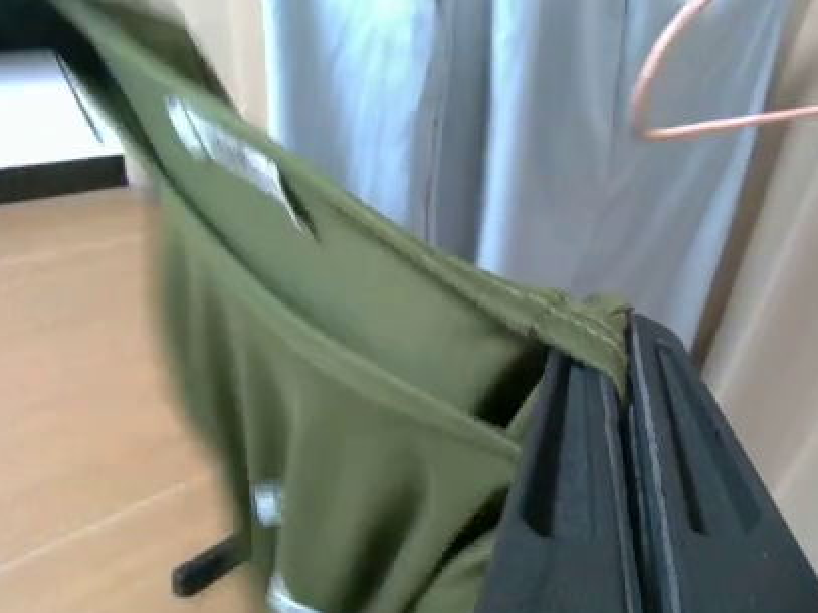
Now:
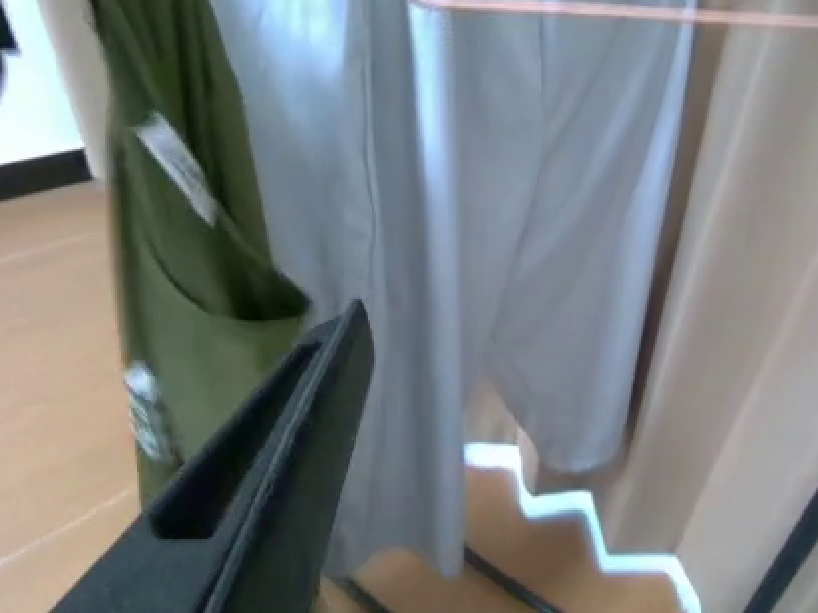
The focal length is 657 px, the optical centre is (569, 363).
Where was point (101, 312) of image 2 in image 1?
[124, 319]
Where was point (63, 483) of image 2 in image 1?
[64, 495]
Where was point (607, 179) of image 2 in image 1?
[664, 241]
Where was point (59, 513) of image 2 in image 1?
[56, 527]
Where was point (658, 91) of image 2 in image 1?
[727, 157]
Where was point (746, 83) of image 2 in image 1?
out of view
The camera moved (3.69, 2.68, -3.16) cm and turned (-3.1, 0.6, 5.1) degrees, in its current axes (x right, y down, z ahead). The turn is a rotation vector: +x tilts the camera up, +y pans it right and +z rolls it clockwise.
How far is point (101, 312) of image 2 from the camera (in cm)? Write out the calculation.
In image 1: (124, 319)
Lens distortion: too large to triangulate
Depth by eye ≈ 129.1 cm
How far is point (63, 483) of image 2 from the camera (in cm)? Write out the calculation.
In image 1: (64, 495)
Lens distortion: too large to triangulate
Depth by eye ≈ 100.7 cm
